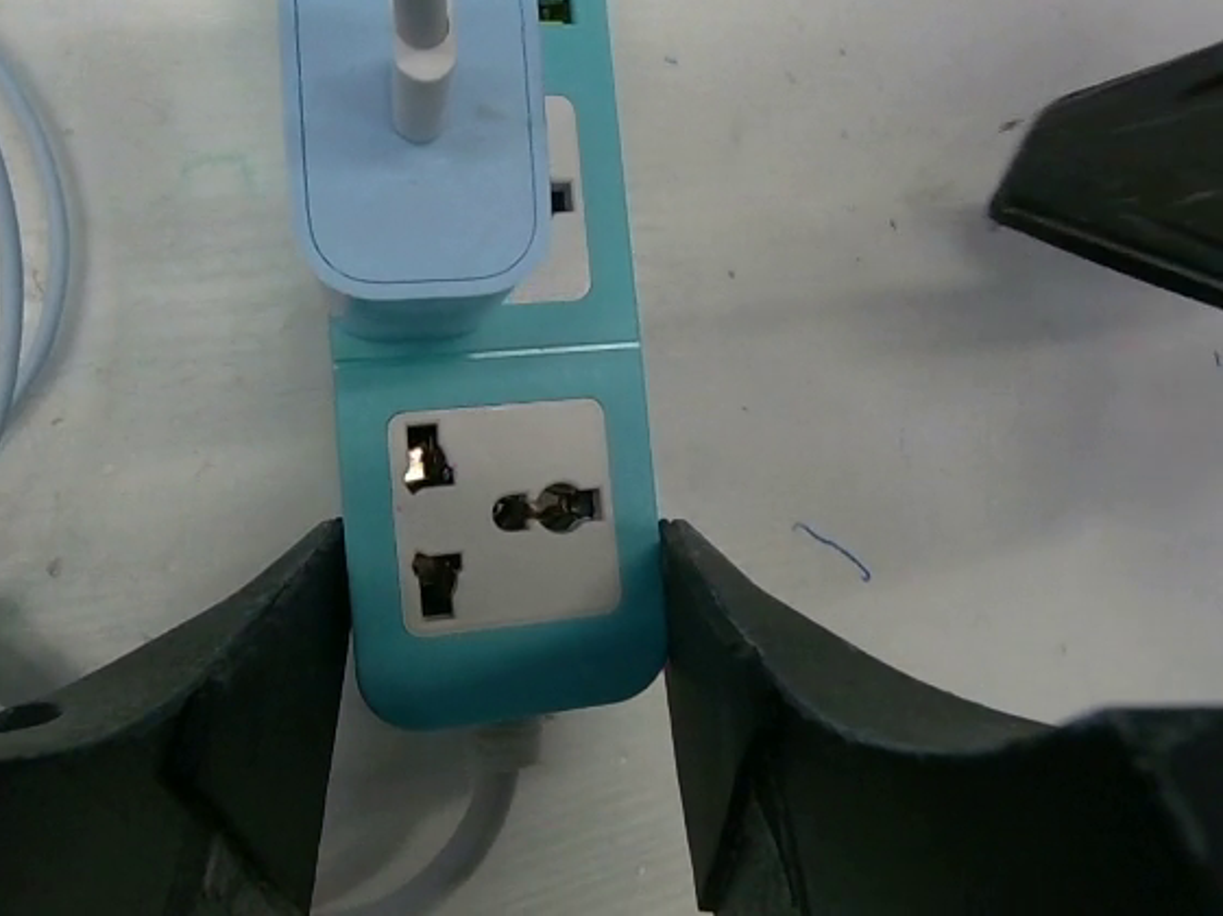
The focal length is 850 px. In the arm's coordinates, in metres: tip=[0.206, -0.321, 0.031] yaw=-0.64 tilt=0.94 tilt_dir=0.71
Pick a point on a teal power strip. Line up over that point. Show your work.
Teal power strip: at (504, 502)
Where the gripper would land: (512, 540)
Offset right in the picture ≈ -0.006 m
Offset up in the picture ≈ 0.008 m
Picture right, in the arm's axes = (cos(yaw), sin(yaw)) = (cos(-0.64), sin(-0.64)) = (0.802, -0.597)
Picture up, in the arm's axes = (-sin(yaw), cos(yaw)) = (0.597, 0.802)
Move = offset right × picture right + offset up × picture up = -0.006 × (0.802, -0.597) + 0.008 × (0.597, 0.802) = (0.000, 0.010) m
Goal = tip + move = (0.206, -0.321) + (0.000, 0.010) = (0.206, -0.311) m
Length of the move = √(0.000² + 0.010²) = 0.010 m
Already lined up (within 0.02 m)? 0.010 < 0.02, so yes
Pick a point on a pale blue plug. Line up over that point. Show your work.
Pale blue plug: at (419, 208)
Where the gripper would land: (512, 540)
Offset right in the picture ≈ -0.024 m
Offset up in the picture ≈ 0.043 m
Picture right, in the arm's axes = (cos(yaw), sin(yaw)) = (cos(-0.64), sin(-0.64)) = (0.802, -0.597)
Picture up, in the arm's axes = (-sin(yaw), cos(yaw)) = (0.597, 0.802)
Move = offset right × picture right + offset up × picture up = -0.024 × (0.802, -0.597) + 0.043 × (0.597, 0.802) = (0.006, 0.049) m
Goal = tip + move = (0.206, -0.321) + (0.006, 0.049) = (0.212, -0.272) m
Length of the move = √(0.006² + 0.049²) = 0.049 m
Already lined up (within 0.02 m)? 0.049 ≥ 0.02, so no
